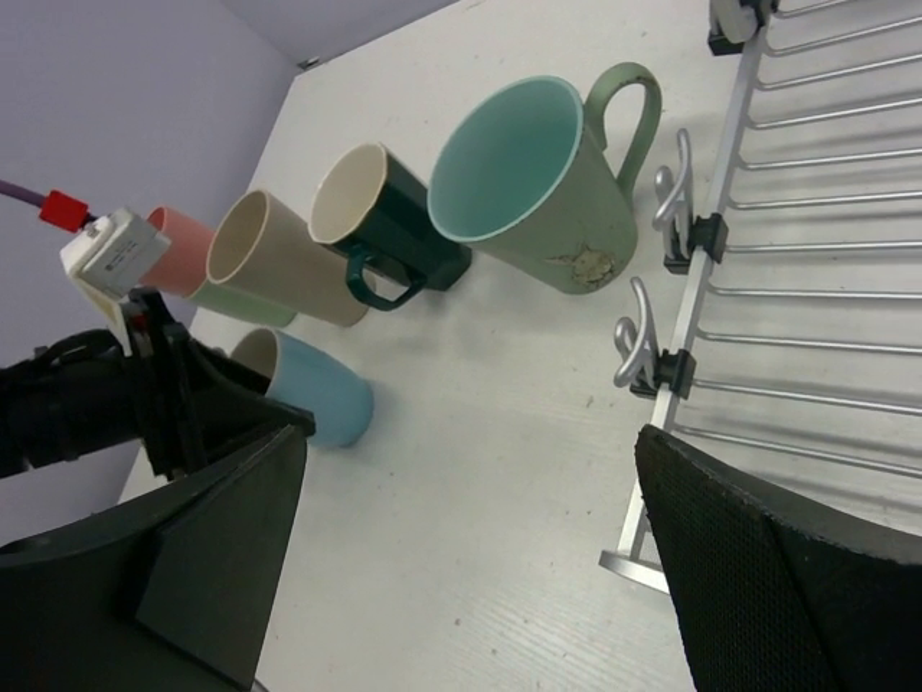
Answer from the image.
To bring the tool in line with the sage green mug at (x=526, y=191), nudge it right.
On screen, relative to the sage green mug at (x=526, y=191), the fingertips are lower.
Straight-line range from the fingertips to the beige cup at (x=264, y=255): 34 cm.
